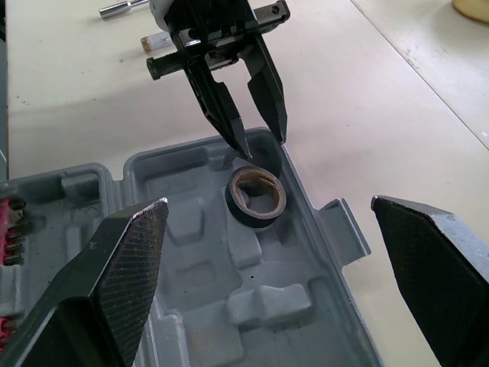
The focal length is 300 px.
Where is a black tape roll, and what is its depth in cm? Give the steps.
Position in the image: (257, 176)
Edge pixels: (228, 183), (282, 211)
Size in pixels = √((282 − 228)² + (211 − 183)²) = 61 px
Actual size ≈ 4.2 cm
Depth = focal length × actual size / size in pixels = 300 × 4.2 / 61 = 20.7 cm
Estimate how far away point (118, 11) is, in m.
0.337
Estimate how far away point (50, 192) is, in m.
0.214
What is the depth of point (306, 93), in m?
0.289
